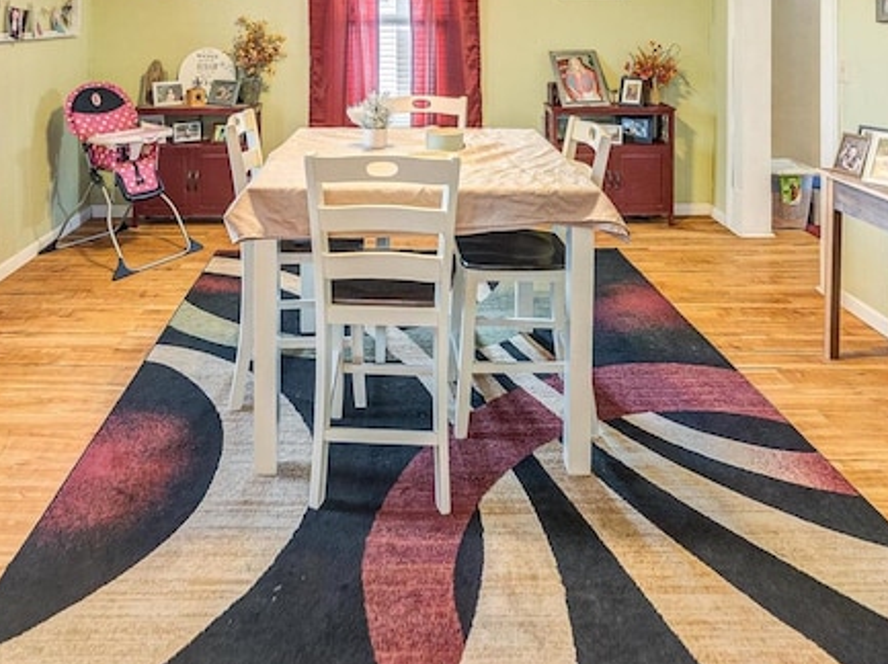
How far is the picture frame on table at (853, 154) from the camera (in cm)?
396.3
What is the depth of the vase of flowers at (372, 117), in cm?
378.1
